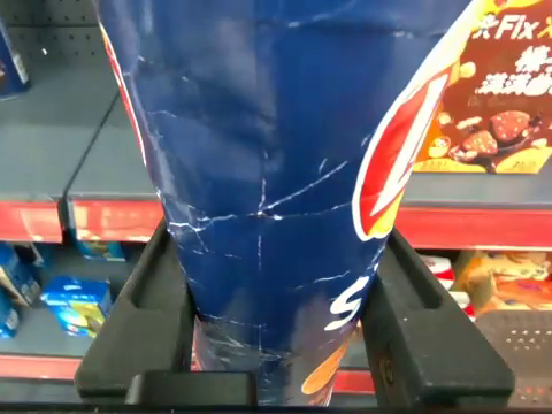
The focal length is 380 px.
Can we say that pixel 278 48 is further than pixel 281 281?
No

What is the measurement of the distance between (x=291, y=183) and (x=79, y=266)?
2.696 feet

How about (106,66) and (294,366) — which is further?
(106,66)

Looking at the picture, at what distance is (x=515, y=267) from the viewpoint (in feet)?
1.991

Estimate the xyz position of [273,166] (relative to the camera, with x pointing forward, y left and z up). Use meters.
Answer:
(0.054, 0.001, 0.006)

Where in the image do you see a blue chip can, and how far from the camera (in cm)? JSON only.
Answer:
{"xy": [271, 173], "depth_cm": 5.5}

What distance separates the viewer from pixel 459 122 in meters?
0.363

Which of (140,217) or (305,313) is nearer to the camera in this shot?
(305,313)

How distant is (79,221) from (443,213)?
349 mm

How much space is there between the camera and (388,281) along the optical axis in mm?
89

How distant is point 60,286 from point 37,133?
322 mm

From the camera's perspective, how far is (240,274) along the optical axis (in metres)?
0.072

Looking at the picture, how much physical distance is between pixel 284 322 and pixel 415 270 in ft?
0.112

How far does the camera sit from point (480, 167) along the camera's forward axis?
39.8cm

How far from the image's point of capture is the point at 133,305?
7.8 centimetres

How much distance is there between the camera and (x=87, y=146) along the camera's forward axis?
0.369m

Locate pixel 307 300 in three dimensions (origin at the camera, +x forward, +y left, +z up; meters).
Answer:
(0.078, -0.006, -0.019)

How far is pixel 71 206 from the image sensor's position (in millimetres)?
338
